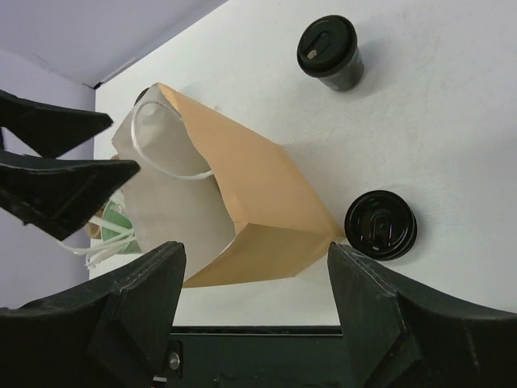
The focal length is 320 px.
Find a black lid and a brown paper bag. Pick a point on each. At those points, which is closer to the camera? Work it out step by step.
Black lid: pixel (380, 220), depth ≈ 41.7 cm
Brown paper bag: pixel (252, 222), depth ≈ 28.8 cm
Depths: 28.8 < 41.7
Answer: brown paper bag
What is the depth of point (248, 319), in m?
0.553
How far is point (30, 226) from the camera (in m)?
0.799
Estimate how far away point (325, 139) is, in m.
0.529
